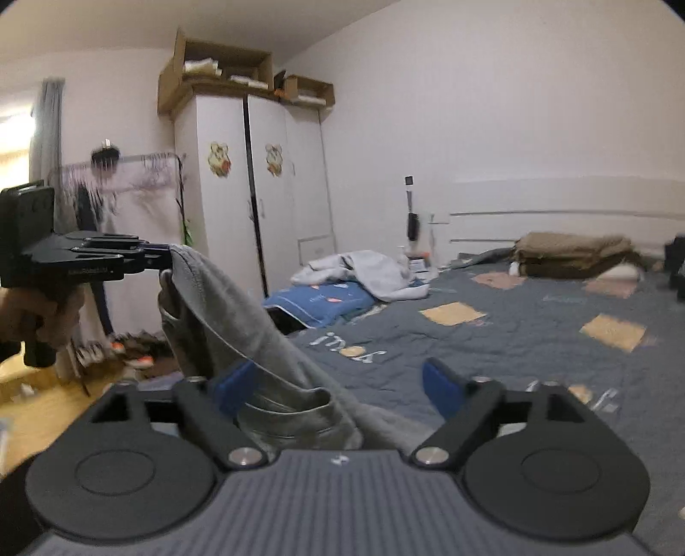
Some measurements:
I want the one farther from the camera, pixel [350, 125] or pixel [424, 142]. pixel [350, 125]
I want the one farther from the camera, pixel [524, 106] or pixel [338, 224]. pixel [338, 224]
I want the one farther from the camera, pixel [325, 47] or pixel [99, 104]. pixel [325, 47]
What distance separates pixel [449, 250] from the camera? 2.03 metres
Quick check: how far is pixel [325, 47] from pixel [449, 250]? 2.16 metres
